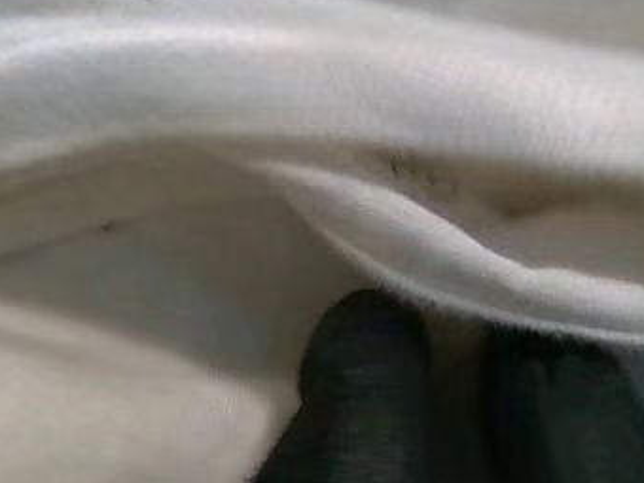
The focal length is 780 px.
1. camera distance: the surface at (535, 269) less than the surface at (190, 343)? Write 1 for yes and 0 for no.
1
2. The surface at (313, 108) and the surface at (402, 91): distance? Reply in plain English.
The 3D distance between the surface at (313, 108) and the surface at (402, 91) comes to 0.8 cm.
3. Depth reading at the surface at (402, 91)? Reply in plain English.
The surface at (402, 91) appears at a camera distance of 7.0 cm.
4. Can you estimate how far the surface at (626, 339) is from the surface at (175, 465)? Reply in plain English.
The estimated distance from the surface at (626, 339) to the surface at (175, 465) is 4.6 cm.
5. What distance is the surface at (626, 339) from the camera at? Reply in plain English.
The z-distance from the camera to the surface at (626, 339) is 6.6 cm.
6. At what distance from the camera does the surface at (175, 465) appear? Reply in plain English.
The distance between the lens and the surface at (175, 465) is 7.9 cm.
